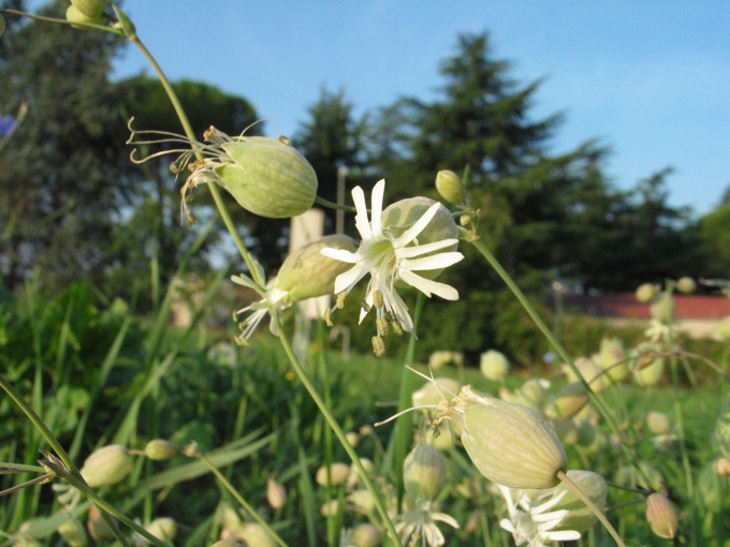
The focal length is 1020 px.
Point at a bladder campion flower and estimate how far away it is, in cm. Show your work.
Position in the image: (241, 169)
Opposite edges: (129, 139), (316, 191)
Size in the image = sqrt((316 - 129)**2 + (191 - 139)**2) = 194 px
Physical size ~ 2.5 cm
Distance from the camera = focal length * physical size / size in the image = 1020 * 2.5 / 194 = 13.1 cm
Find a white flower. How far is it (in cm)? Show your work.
Position in the image: (393, 260)
Opposite edges: (352, 190), (412, 331)
Size in the image = sqrt((412 - 352)**2 + (331 - 190)**2) = 153 px
Physical size ~ 1.9 cm
Distance from the camera = focal length * physical size / size in the image = 1020 * 1.9 / 153 = 12.7 cm
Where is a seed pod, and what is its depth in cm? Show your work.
Position in the image: (510, 442)
Opposite edges: (452, 401), (558, 479)
Size in the image = sqrt((558 - 452)**2 + (479 - 401)**2) = 132 px
Physical size ~ 1.5 cm
Distance from the camera = focal length * physical size / size in the image = 1020 * 1.5 / 132 = 11.6 cm
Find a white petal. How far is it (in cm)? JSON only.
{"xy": [428, 285], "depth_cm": 11.8}
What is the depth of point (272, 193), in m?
0.131
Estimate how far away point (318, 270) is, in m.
0.138
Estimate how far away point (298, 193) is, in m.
0.132
